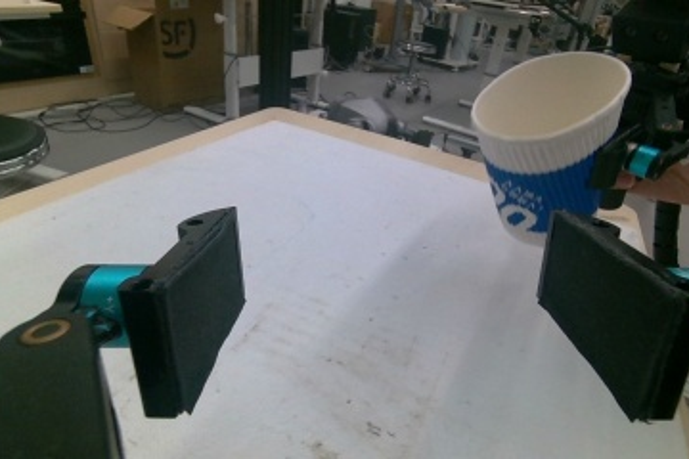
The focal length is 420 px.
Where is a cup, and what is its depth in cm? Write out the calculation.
Position in the image: (546, 109)
Opposite edges: (515, 235), (562, 53)
Apparent span = sqrt((562 - 515)**2 + (235 - 53)**2) = 188 px
Real span ~ 10.8 cm
Distance = focal length * real span / apparent span = 420 * 10.8 / 188 = 24.1 cm
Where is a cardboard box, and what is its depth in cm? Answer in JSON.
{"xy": [175, 35], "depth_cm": 218.1}
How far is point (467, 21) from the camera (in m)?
4.543
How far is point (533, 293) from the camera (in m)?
0.341
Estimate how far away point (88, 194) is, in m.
0.388
